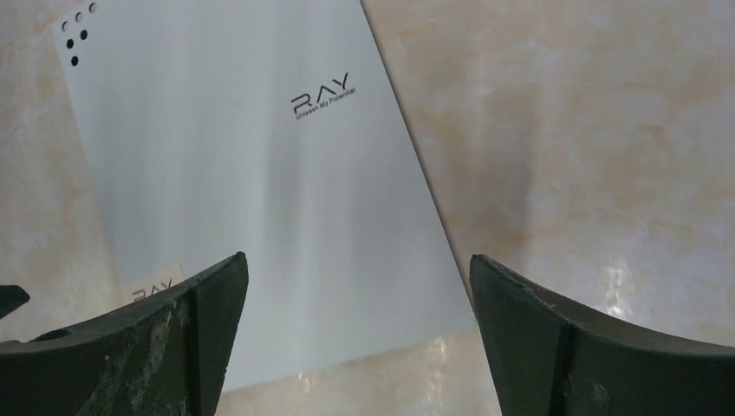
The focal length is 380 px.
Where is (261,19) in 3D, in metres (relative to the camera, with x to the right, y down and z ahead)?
(-0.070, -0.126, 0.246)

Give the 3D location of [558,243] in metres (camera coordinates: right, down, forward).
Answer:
(0.096, 0.016, 0.188)

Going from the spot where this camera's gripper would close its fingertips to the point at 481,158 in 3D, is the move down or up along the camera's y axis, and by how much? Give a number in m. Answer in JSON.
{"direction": "up", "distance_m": 0.048}

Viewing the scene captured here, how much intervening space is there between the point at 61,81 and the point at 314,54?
0.249m

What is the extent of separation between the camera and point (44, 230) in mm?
336

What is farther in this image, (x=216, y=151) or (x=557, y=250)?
(x=216, y=151)

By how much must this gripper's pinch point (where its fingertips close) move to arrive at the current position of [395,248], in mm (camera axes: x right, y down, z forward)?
(20, 1, 69)

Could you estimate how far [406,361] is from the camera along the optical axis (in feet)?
0.715

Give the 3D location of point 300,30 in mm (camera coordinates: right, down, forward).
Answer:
(-43, -114, 236)

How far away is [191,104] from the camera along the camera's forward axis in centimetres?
26.9

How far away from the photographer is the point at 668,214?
0.562 feet

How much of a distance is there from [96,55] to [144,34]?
0.055 meters

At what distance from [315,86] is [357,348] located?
6.44 inches

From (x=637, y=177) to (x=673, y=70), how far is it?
50mm

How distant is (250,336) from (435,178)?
0.538 ft

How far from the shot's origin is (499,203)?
0.198 metres

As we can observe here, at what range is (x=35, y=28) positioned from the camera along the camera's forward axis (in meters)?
0.332

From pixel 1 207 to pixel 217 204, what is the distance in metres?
0.266

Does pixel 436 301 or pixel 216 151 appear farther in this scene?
pixel 216 151

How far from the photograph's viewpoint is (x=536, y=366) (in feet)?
0.302

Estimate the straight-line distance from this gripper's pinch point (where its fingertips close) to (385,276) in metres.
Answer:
0.075

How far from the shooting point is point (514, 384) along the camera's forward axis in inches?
4.15

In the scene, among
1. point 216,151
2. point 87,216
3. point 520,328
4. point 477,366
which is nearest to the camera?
point 520,328

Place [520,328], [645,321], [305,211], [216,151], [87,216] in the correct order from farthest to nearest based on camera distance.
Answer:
[87,216], [216,151], [305,211], [645,321], [520,328]

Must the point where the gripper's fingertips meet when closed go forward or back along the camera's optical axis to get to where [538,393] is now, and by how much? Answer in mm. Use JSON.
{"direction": "back", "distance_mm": 58}

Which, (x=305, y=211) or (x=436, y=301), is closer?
(x=436, y=301)

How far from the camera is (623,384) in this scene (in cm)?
6.1
